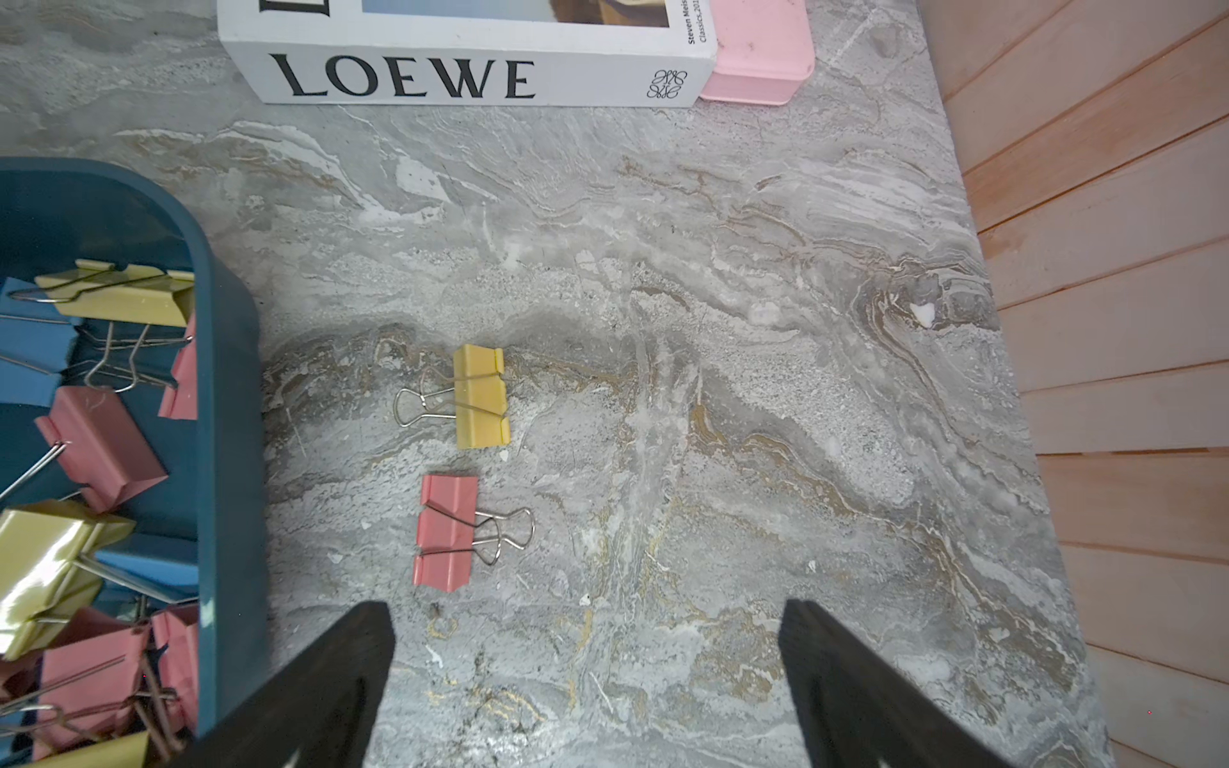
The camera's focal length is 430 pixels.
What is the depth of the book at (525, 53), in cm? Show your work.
Real size ≈ 26.9 cm
Edges: (229, 53), (715, 53)
Size in the image = 715 - 229 = 486 px
Distance = focal length · real size / size in the image = 430 · 26.9 / 486 = 23.8 cm
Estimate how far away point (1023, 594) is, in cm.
29.4
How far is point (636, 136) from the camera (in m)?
0.30
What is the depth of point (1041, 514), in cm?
30.9
